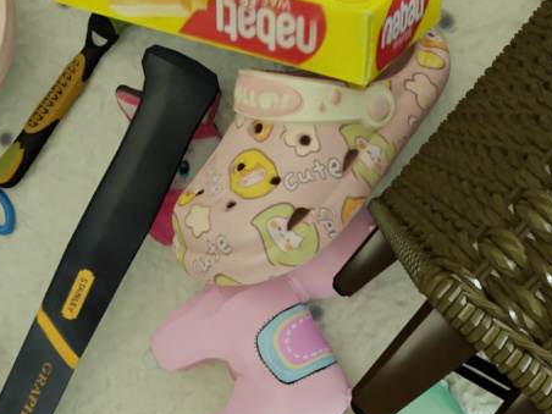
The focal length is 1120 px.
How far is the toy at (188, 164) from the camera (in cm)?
66.0
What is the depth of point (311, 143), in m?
0.557
